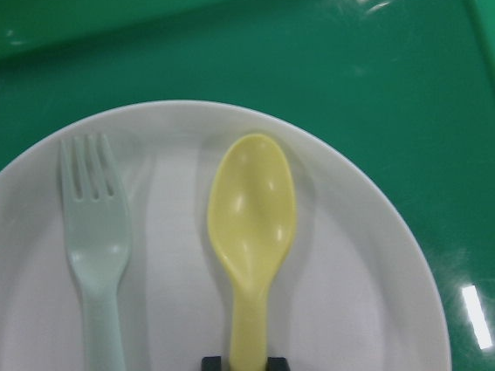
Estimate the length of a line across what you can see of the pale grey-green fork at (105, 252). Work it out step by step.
True size ≈ 2.4 cm
Edges: (67, 256), (130, 250)
Size in the image = sqrt((130 - 67)^2 + (256 - 250)^2) = 63 px
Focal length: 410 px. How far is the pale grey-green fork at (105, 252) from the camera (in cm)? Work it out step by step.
Distance = focal length * true size / size in the image = 410 * 2.4 / 63 = 15.6 cm
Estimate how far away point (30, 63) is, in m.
0.172
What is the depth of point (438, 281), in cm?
16.3
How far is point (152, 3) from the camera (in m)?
0.165
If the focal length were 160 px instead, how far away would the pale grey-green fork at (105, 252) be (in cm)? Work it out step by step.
Distance = focal length * true size / size in the image = 160 * 2.4 / 63 = 6.1 cm
